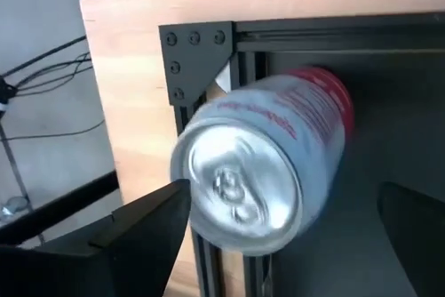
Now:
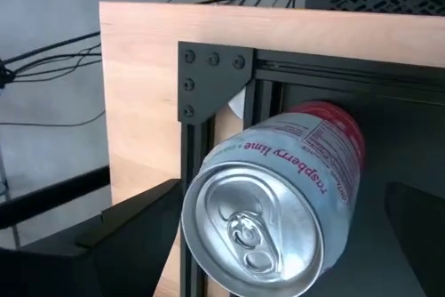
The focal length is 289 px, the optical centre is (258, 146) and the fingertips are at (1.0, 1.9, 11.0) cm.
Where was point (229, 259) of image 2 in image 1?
[221, 216]
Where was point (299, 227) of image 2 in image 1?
[277, 175]
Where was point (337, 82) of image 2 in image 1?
[317, 43]
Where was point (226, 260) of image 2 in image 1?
[218, 218]
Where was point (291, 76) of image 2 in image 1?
[272, 44]
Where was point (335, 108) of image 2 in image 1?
[320, 70]
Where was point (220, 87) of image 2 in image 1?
[205, 65]
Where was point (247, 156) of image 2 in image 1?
[220, 113]
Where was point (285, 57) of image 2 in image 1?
[264, 26]
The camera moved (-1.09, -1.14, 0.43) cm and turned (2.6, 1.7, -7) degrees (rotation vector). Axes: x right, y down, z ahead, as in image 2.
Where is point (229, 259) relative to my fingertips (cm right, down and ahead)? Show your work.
Match in image 1: (221, 216)
Lens distortion: small
With the camera's turn undone = (221, 216) rotated by (-2.6, -1.7, 7) degrees = (203, 225)
Shift in y = 225 - 259 = -34 px
Pixels from centre = 225 - 146 = 79 px
Depth = (focal length · move down - pixels from centre · move ahead) / shift = (289 · (-1.14) - 79 · 0.43) / (-34) = (-329.46 - 33.97) / (-34) = -363.43 / (-34) = 10.7 cm
Right of the camera = (x - centre x) · depth / focal length = (229 - 258) · 10.7 / 289 = -1.1 cm
Down from the camera = (y - centre y) · depth / focal length = (259 - 146) · 10.7 / 289 = 4.2 cm
From the fingertips = (right, down, depth) - fingertips = (-1.1, 4.2, 10.7) - (1.0, 1.9, 11.0) = (-2.1, 2.3, -0.3) cm
Would closing now pinch that exact spot? no
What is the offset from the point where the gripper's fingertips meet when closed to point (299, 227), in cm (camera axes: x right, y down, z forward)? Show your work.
Match in image 1: (277, 175)
Lens distortion: small
With the camera's turn undone = (277, 175) rotated by (-2.6, -1.7, 7) degrees = (264, 190)
Shift in y = 190 - 227 = -37 px
Pixels from centre = 190 - 146 = 44 px
Depth = (focal length · move down - pixels from centre · move ahead) / shift = (289 · (-1.14) - 44 · 0.43) / (-37) = (-329.46 - 18.92) / (-37) = -348.38 / (-37) = 9.4 cm
Right of the camera = (x - centre x) · depth / focal length = (299 - 258) · 9.4 / 289 = 1.3 cm
Down from the camera = (y - centre y) · depth / focal length = (227 - 146) · 9.4 / 289 = 2.6 cm
From the fingertips = (right, down, depth) - fingertips = (1.3, 2.6, 9.4) - (1.0, 1.9, 11.0) = (0.3, 0.7, -1.6) cm
Would closing now pinch that exact spot? yes
